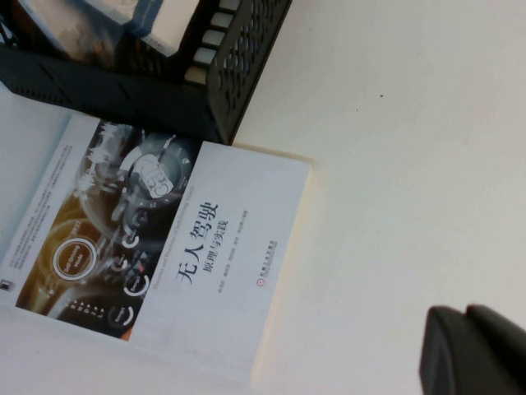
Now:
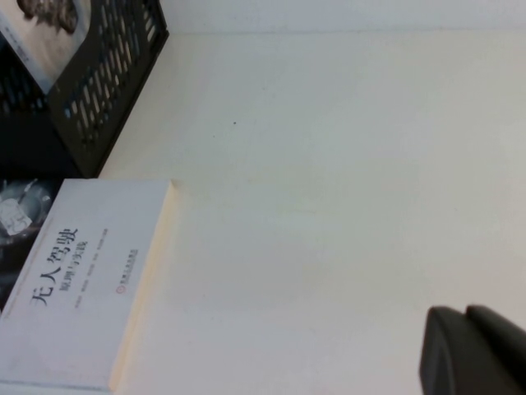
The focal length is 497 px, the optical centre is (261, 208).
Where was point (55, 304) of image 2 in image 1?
[199, 284]
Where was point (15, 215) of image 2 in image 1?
[156, 175]
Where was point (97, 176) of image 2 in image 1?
[233, 139]
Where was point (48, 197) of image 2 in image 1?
[187, 160]
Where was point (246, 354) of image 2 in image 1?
[377, 373]
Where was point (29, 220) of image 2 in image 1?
[171, 185]
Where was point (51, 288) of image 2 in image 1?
[195, 266]
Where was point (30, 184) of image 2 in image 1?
[169, 141]
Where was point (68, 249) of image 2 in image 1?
[210, 226]
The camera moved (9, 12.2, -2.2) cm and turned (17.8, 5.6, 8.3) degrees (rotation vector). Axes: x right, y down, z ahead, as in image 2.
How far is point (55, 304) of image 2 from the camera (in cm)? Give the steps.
In image 1: (199, 284)
Lens distortion: small
With the camera's turn undone = (199, 284) rotated by (-17.8, -5.6, -8.3) degrees = (164, 472)
Shift in y = 472 − 304 = 168 px
Pixels from centre = 472 − 208 = 264 px
Depth = (focal length × move down − pixels from centre × move ahead) / shift = (497 × 12.2 − 264 × (-2.2)) / 168 = (6063.4 − (-580.8)) / 168 = 6644.2 / 168 = 39.5 cm
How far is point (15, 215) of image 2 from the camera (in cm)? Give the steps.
In image 1: (156, 175)
Lens distortion: small
With the camera's turn undone = (156, 175) rotated by (-17.8, -5.6, -8.3) degrees = (107, 353)
Shift in y = 353 − 215 = 138 px
Pixels from centre = 353 − 208 = 145 px
Depth = (focal length × move down − pixels from centre × move ahead) / shift = (497 × 12.2 − 145 × (-2.2)) / 138 = (6063.4 − (-319)) / 138 = 6382.4 / 138 = 46.2 cm
